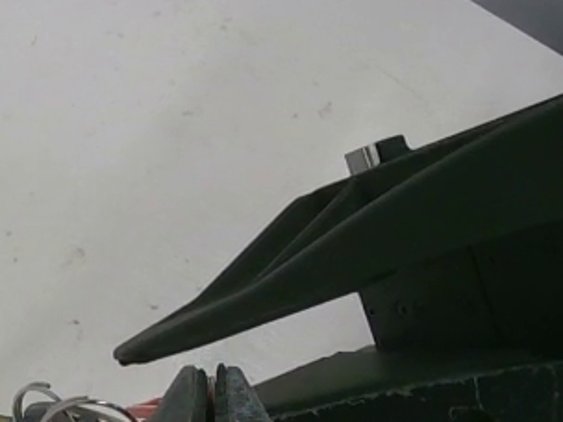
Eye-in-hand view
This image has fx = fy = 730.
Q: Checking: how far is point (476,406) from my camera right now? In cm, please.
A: 16
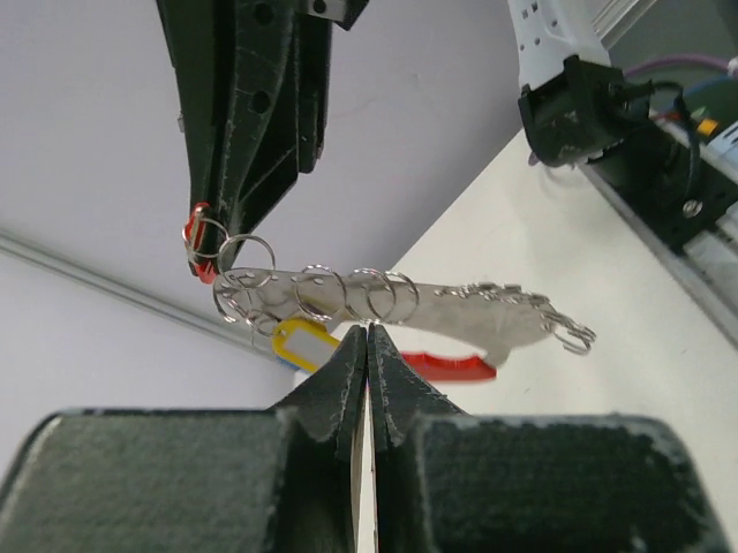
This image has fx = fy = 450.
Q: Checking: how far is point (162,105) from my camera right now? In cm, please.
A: 67
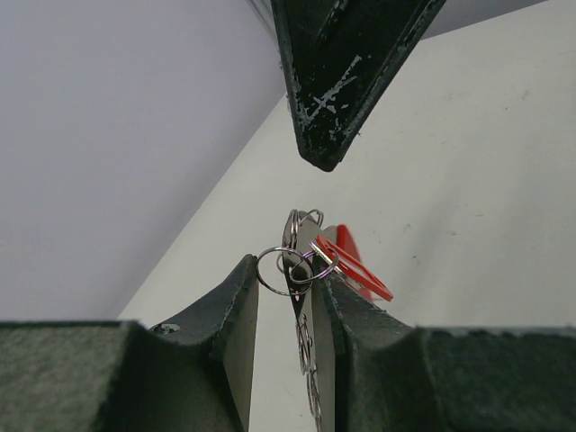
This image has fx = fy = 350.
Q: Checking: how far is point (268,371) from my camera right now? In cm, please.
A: 36
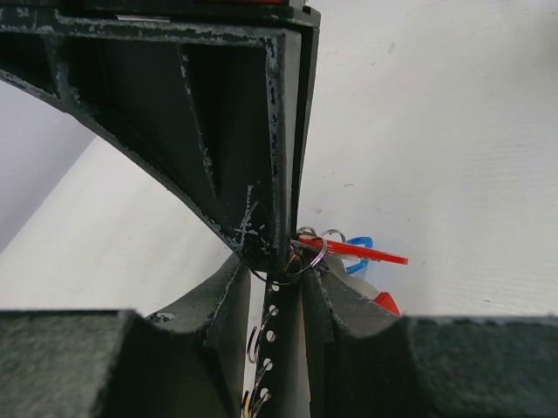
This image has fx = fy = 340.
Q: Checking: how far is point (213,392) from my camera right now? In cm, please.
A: 7
